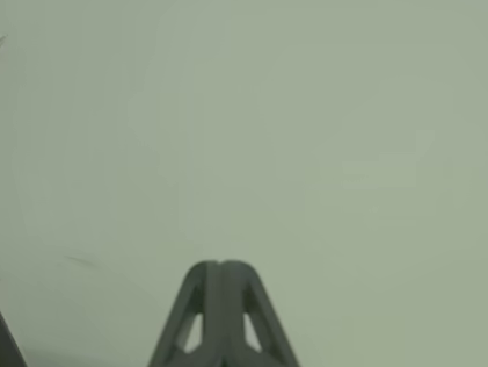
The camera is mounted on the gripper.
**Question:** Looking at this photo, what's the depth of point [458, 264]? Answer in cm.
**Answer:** 62

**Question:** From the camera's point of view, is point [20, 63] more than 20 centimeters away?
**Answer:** Yep

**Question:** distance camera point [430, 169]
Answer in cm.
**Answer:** 56

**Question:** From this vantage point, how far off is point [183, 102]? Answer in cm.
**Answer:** 55

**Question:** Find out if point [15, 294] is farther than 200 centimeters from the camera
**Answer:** Nope

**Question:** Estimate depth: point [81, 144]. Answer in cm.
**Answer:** 59

